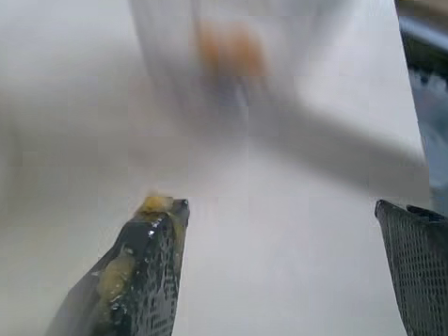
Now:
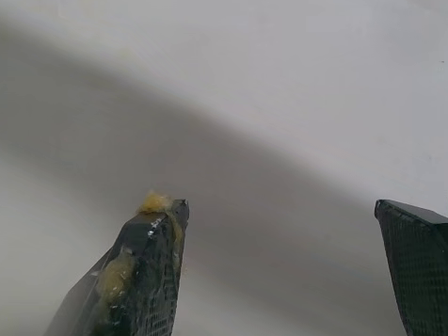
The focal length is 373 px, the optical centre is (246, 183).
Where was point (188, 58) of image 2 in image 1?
[232, 167]
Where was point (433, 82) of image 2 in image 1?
[399, 149]
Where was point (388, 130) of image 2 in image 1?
[382, 196]
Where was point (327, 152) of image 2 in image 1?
[349, 224]
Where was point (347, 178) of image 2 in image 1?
[368, 241]
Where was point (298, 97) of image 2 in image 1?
[317, 183]
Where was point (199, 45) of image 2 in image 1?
[235, 154]
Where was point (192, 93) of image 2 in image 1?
[245, 197]
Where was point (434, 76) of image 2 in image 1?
[398, 144]
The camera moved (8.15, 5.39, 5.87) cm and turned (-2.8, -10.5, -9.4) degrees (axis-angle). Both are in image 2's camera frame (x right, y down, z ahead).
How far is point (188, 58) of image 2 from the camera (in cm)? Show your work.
Match in image 1: (232, 167)
Lens distortion: small
Without the rotation = (232, 167) rotated by (2.8, 10.5, 9.4) degrees = (305, 152)
Parallax in x = 305 - 188 = 117 px
Pixels from centre = 305 - 246 = 59 px
Depth = (focal length × move right - pixels from centre × move ahead) / parallax = (373 × 8.15 - 59 × 5.87) / 117 = (3039.95 - 346.33) / 117 = 2693.62 / 117 = 23.0 cm
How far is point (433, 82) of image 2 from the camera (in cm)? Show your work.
Match in image 1: (399, 149)
Lens distortion: small
Without the rotation = (399, 149) rotated by (2.8, 10.5, 9.4) degrees = (493, 160)
Parallax in y = 160 - 82 = 78 px
Pixels from centre = 160 - 183 = -23 px
Depth = (focal length × move down - pixels from centre × move ahead) / parallax = (373 × 5.39 - (-23) × 5.87) / 78 = (2010.47 - (-135.01)) / 78 = 2145.48 / 78 = 27.5 cm
